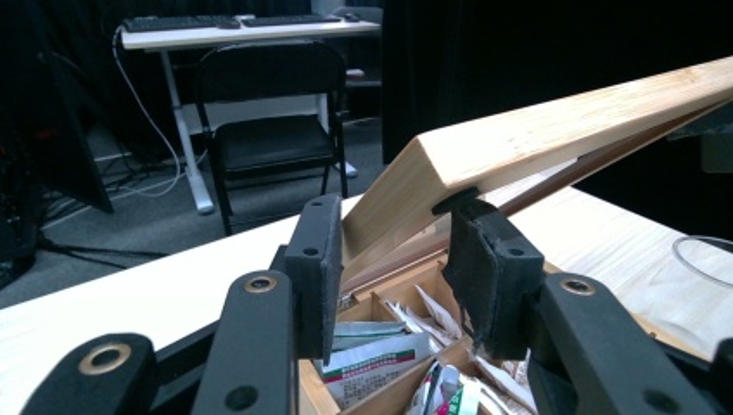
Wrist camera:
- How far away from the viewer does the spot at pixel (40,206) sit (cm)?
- 163 centimetres
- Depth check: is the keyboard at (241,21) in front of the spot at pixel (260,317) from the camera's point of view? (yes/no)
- no
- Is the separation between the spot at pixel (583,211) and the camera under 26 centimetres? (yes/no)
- no
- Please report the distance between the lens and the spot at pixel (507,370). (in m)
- 0.24 metres
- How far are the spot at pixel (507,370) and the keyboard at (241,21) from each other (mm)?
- 1779 millimetres
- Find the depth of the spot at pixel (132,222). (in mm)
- 1608 millimetres
